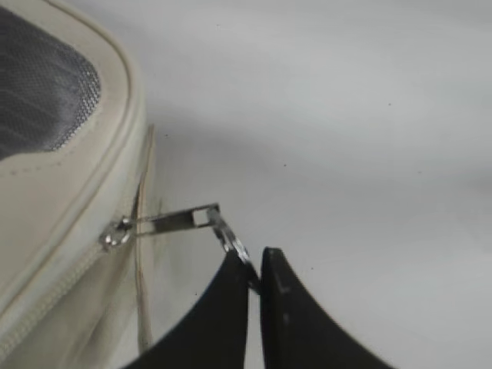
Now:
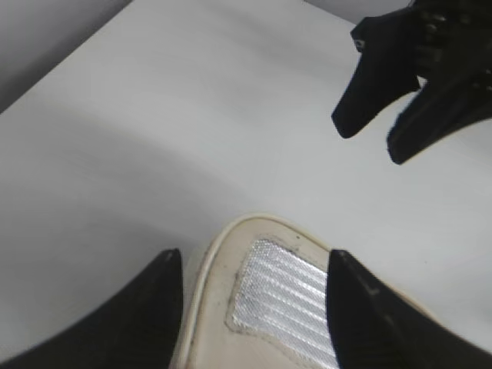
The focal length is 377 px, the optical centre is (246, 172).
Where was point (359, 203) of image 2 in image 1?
[294, 52]
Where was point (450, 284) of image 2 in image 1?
[403, 138]
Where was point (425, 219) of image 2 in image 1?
[391, 63]
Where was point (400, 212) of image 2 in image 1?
[352, 58]
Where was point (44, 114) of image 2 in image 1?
out of view
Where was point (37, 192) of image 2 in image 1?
out of view
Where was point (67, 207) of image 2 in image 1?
out of view
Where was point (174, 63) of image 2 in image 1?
out of view
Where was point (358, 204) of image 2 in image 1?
[292, 54]
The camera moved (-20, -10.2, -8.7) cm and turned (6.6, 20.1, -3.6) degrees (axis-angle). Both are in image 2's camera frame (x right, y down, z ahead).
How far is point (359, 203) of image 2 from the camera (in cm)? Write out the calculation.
Same point in image 1: (294, 52)
Lens distortion: small
Without the rotation = (294, 52) rotated by (-6.6, -20.1, 3.6) degrees = (167, 96)
Parallax in x = 167 − 359 = -192 px
Pixels from centre = 167 − 246 = -79 px
Depth = (focal length × move right − pixels from centre × move ahead) ÷ parallax = (377 × (-20) − (-79) × (-8.7)) ÷ (-192) = (-7540 − 687.3) ÷ (-192) = -8227.3 ÷ (-192) = 42.9 cm
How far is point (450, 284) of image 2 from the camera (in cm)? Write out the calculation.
Same point in image 1: (403, 138)
Lens distortion: small
Without the rotation = (403, 138) rotated by (-6.6, -20.1, 3.6) degrees = (263, 188)
Parallax in x = 263 − 450 = -187 px
Pixels from centre = 263 − 246 = 17 px
Depth = (focal length × move right − pixels from centre × move ahead) ÷ parallax = (377 × (-20) − 17 × (-8.7)) ÷ (-187) = (-7540 − (-147.9)) ÷ (-187) = -7392.1 ÷ (-187) = 39.5 cm
